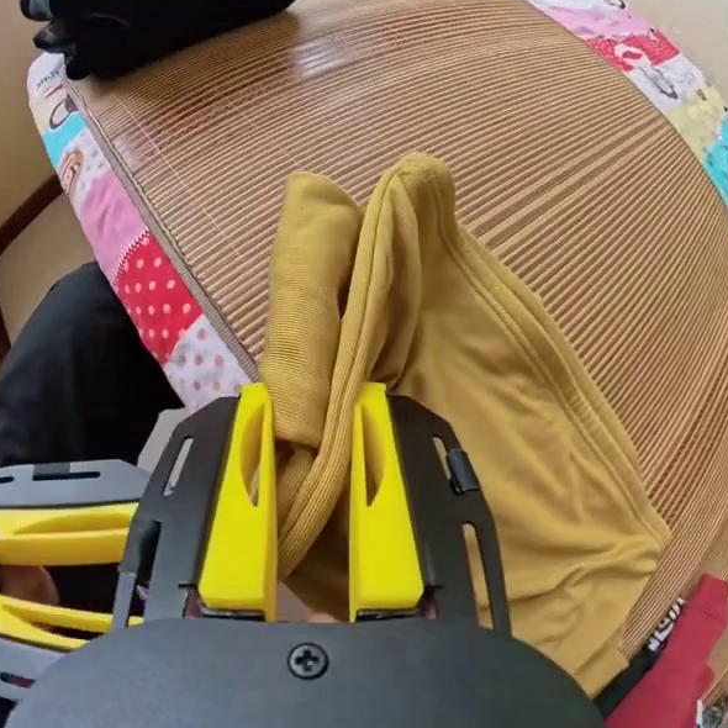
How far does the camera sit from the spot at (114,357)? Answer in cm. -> 32.1
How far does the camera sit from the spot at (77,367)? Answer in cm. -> 29.7
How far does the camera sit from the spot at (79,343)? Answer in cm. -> 30.2
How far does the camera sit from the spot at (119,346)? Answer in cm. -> 32.4
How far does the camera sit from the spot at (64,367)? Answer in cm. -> 28.7
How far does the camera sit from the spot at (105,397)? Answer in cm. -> 31.3
